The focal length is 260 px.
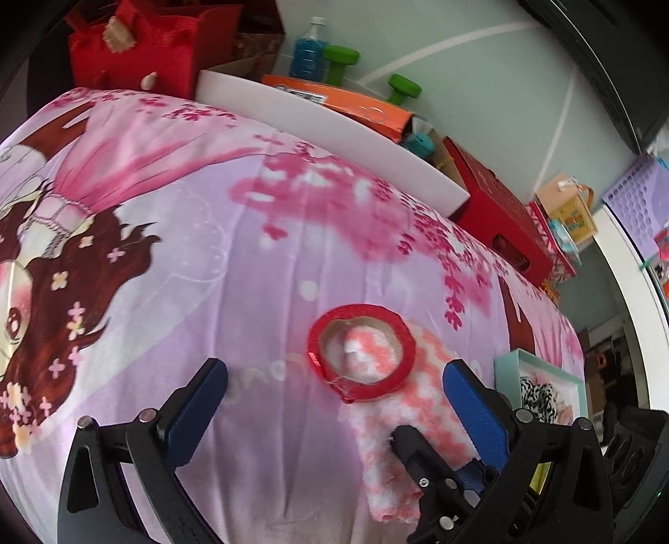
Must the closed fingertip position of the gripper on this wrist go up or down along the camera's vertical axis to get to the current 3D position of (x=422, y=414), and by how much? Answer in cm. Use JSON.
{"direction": "down", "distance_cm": 3.3}

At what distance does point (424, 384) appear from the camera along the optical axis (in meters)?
0.125

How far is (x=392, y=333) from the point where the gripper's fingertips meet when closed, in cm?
3.3

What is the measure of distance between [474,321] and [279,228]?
0.199 m

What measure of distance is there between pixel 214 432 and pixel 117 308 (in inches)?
3.13

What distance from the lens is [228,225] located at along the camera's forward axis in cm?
15.5

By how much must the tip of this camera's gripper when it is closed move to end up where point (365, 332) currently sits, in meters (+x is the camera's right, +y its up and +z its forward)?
(0.018, 0.010, 0.009)

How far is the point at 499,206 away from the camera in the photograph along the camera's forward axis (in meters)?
0.370

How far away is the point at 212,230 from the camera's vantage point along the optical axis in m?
0.147

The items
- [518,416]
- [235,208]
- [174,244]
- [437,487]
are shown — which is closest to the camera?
[518,416]

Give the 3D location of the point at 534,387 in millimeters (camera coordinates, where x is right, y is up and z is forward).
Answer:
(194, -95, 176)

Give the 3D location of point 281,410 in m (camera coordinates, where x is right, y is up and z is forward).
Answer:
(-0.026, -0.061, 0.116)

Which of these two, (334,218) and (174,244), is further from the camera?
(334,218)

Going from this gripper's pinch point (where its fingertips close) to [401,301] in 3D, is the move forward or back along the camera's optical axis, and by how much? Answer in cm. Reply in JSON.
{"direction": "forward", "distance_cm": 6.3}

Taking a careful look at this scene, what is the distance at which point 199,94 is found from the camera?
22.8 cm

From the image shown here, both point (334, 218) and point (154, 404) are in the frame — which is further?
point (334, 218)

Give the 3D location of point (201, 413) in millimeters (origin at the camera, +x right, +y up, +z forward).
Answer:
(-50, -48, 80)

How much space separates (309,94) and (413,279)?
0.277m

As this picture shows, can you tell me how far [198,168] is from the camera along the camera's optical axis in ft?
0.552

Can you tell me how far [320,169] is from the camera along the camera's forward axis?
23.3 centimetres

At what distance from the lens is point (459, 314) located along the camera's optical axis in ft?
0.718

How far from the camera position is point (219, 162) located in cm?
18.0

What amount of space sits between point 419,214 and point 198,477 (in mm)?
304

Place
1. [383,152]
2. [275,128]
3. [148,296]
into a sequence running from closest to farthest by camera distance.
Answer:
[148,296], [275,128], [383,152]

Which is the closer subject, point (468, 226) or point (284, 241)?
point (284, 241)

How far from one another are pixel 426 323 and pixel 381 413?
9.1 cm

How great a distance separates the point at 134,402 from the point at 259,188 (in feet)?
0.549
